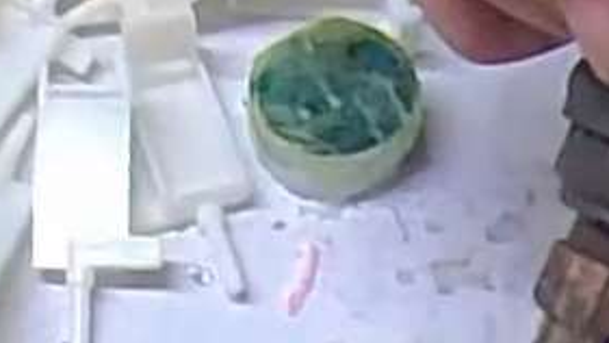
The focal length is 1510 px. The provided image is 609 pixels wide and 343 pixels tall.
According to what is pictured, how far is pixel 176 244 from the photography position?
288 mm

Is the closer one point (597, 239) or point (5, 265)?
point (597, 239)

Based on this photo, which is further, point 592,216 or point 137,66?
point 137,66

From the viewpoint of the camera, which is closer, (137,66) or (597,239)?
(597,239)

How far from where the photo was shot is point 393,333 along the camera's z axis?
28.4 centimetres

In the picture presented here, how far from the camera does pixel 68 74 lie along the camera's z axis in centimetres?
30.7

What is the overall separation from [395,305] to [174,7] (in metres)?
0.07

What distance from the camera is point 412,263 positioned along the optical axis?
0.29m

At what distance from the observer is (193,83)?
0.31 meters

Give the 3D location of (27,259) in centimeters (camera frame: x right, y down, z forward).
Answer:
(-5.2, 1.7, 28.1)

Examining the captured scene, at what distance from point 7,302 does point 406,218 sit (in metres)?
0.08

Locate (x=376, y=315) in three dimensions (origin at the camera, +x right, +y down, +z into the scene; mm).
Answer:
(13, 27, 285)

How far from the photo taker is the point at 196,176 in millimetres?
293

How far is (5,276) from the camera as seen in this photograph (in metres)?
0.28

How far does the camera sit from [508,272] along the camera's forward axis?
0.29 metres

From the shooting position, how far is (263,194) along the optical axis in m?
0.29

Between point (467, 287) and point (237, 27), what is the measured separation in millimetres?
74

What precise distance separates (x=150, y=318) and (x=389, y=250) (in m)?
0.05

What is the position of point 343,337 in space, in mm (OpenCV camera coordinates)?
(7, 31, 283)

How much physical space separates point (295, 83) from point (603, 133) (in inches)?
4.90

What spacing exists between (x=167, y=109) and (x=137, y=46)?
1.4 cm
